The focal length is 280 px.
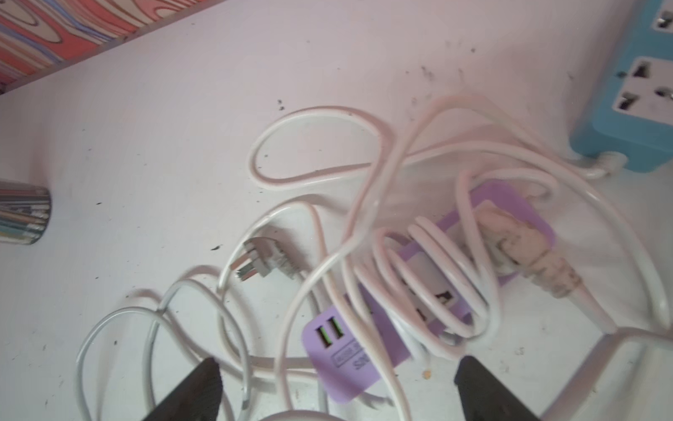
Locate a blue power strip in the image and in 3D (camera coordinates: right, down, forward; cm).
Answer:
(662, 70), at (19.2, -7.7, 16.6)

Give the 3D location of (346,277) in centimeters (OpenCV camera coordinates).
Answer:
(0.6, 4.0, 18.0)

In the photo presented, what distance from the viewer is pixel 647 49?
171 mm

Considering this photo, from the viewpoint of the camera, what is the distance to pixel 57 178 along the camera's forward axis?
1.404ft

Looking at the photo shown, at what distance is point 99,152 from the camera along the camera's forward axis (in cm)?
40.0

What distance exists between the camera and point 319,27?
302 mm

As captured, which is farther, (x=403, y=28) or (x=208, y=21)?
(x=208, y=21)

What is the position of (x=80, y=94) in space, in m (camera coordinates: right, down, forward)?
(-0.404, -0.171, 0.446)

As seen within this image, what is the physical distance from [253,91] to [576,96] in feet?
0.970

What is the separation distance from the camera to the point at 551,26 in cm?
21.9

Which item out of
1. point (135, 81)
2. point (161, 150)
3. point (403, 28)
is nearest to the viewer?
point (403, 28)

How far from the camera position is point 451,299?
16.5 cm

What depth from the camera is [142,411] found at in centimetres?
29.5

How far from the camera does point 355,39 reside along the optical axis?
0.283 meters

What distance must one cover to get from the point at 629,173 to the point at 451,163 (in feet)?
0.366

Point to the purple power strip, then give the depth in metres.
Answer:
(342, 355), 0.173 metres

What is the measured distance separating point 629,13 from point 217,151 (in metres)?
0.372

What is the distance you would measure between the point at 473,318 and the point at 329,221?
0.138 metres
